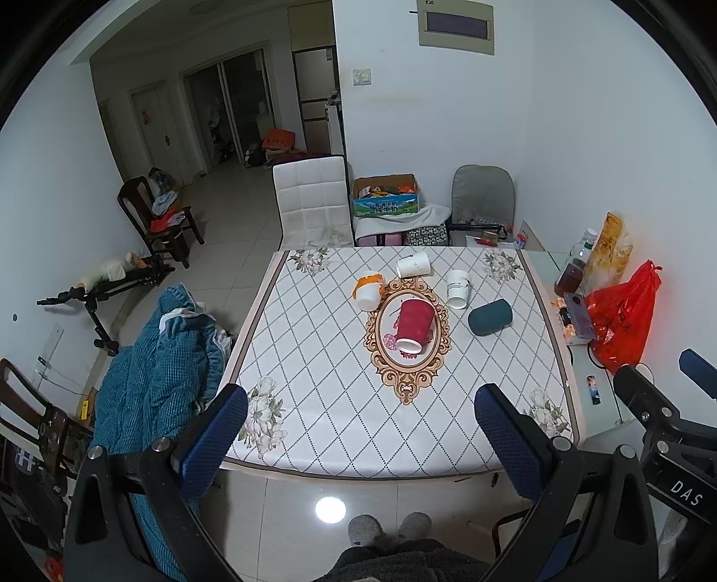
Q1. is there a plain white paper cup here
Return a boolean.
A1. true

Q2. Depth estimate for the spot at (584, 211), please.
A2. 29 inches

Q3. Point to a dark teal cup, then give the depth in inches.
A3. (489, 317), 24 inches

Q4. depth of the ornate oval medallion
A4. 23 inches

